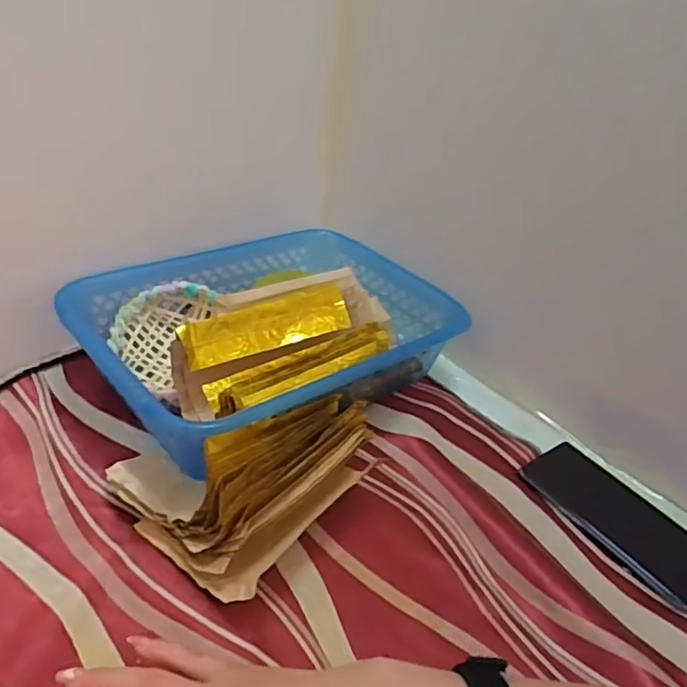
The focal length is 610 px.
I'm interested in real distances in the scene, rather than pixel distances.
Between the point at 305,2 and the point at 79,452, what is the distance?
0.508 m

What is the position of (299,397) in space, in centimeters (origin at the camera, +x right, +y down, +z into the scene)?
(-3.5, 4.3, 48.2)

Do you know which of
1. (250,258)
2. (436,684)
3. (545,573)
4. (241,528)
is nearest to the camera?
(436,684)

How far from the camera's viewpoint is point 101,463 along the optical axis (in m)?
0.488

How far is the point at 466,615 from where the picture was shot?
41.9cm

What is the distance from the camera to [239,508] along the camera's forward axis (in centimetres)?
39.3

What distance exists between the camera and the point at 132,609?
392mm

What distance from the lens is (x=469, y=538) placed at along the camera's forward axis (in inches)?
18.31

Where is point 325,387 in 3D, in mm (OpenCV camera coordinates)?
(-15, 36, 500)

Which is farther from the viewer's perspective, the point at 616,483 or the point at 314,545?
the point at 616,483

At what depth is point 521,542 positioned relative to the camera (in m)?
0.466

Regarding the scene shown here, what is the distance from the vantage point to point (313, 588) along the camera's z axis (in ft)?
1.381

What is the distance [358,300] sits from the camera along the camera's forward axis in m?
0.564

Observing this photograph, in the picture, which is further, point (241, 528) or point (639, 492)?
point (639, 492)

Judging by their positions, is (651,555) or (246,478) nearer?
(246,478)

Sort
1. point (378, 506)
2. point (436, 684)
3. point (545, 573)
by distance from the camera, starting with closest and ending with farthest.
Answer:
point (436, 684), point (545, 573), point (378, 506)

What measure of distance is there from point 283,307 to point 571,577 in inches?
11.91

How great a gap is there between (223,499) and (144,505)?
0.251 feet

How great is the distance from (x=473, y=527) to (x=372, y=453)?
0.106 m

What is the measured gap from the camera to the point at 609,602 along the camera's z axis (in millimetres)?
442

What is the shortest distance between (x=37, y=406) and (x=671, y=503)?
0.546 m

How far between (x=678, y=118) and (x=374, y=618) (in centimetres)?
36.7

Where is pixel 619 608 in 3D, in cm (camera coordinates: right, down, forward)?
(19.9, 19.1, 44.1)
